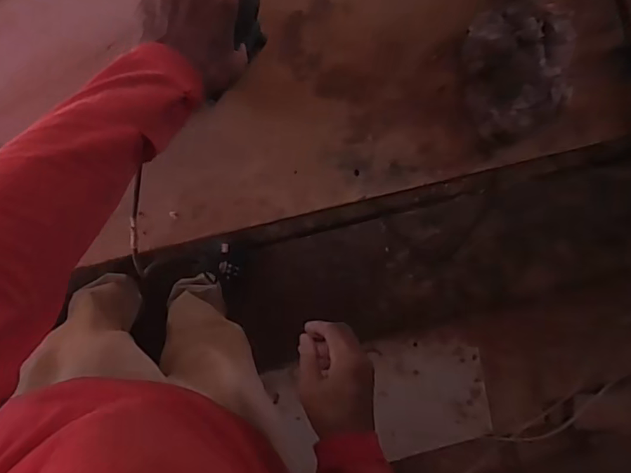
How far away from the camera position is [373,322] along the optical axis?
5.183 feet

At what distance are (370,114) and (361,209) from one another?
2.819ft

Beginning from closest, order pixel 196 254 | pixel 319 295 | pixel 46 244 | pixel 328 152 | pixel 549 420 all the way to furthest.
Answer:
1. pixel 46 244
2. pixel 328 152
3. pixel 196 254
4. pixel 319 295
5. pixel 549 420

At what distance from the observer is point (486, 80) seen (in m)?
0.671

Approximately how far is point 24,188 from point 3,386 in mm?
103

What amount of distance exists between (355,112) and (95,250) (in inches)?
14.35

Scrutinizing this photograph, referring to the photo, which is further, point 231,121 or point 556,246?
point 556,246

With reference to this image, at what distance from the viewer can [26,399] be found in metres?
0.493

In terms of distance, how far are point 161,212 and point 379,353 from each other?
3.683 feet

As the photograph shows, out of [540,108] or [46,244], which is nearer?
[46,244]

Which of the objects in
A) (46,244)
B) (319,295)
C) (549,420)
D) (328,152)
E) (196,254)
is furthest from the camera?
(549,420)

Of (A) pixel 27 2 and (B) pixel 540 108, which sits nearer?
(A) pixel 27 2

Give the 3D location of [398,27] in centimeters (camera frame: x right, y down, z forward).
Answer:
(9.9, -25.9, 64.2)

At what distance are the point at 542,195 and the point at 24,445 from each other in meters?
1.579

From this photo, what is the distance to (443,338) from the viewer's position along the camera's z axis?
62.76 inches

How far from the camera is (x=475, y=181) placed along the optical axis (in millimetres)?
1579

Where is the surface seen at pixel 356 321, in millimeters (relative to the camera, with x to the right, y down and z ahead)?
(108, 246, 1577)

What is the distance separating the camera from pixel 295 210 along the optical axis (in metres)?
0.630

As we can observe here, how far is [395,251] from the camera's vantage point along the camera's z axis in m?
1.578

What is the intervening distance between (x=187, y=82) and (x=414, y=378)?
4.641 ft

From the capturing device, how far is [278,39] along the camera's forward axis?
0.596m

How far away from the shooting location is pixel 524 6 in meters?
0.677

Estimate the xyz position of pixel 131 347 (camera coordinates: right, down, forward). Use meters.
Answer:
(-0.258, 0.155, 0.686)
